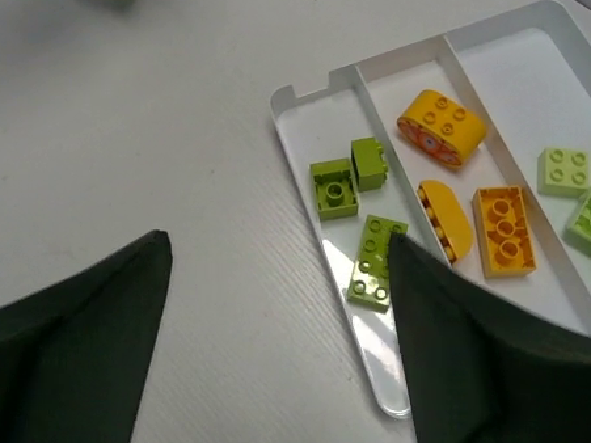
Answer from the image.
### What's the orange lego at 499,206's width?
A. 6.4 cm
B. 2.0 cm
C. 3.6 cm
C

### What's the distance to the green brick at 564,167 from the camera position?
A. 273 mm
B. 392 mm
B

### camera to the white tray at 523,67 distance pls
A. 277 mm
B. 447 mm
B

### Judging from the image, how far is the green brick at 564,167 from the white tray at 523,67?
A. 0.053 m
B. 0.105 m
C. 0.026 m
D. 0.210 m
B

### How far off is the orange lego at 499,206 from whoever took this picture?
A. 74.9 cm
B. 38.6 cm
B

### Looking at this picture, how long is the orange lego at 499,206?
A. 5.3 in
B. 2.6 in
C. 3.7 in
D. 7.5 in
B

